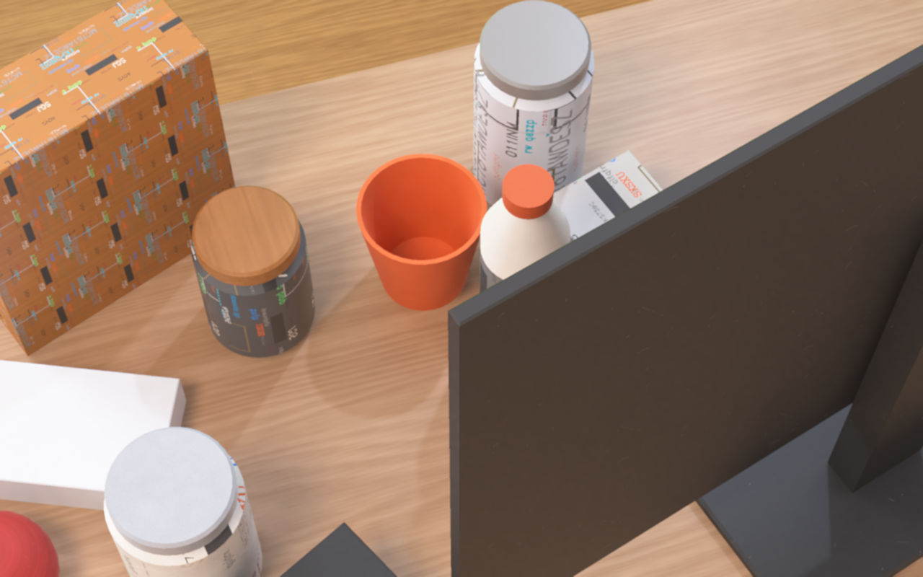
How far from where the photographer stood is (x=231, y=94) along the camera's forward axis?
2118 mm

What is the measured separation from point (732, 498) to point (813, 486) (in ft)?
0.17

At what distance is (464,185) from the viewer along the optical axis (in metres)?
1.17

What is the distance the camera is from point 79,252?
1.14 meters

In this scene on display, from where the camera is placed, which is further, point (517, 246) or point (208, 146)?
point (208, 146)

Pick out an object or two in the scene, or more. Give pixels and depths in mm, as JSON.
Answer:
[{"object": "jar", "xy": [253, 271], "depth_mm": 1093}]

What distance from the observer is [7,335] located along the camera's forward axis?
119.4 cm

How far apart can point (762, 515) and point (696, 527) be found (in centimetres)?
4.2

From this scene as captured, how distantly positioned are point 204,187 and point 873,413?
1.463 ft

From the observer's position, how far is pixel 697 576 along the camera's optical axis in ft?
3.65

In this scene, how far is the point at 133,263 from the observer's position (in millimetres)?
1187

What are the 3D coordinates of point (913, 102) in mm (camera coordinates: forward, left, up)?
(760, -190, 78)

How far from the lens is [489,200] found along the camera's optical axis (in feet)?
4.05

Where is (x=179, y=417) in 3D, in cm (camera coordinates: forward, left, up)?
(115.3, 17.9, -8.2)

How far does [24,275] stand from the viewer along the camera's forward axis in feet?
3.66

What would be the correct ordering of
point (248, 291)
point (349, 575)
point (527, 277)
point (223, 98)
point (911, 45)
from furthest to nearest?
point (223, 98)
point (911, 45)
point (248, 291)
point (349, 575)
point (527, 277)

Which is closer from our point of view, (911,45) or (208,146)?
(208,146)

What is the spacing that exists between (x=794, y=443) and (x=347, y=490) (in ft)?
0.93
